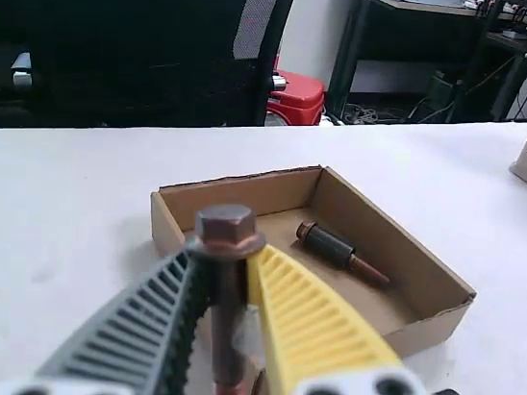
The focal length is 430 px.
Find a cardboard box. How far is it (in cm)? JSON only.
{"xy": [415, 313], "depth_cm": 29.5}
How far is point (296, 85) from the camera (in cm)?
149.6
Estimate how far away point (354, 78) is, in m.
2.07
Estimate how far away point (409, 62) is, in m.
2.08
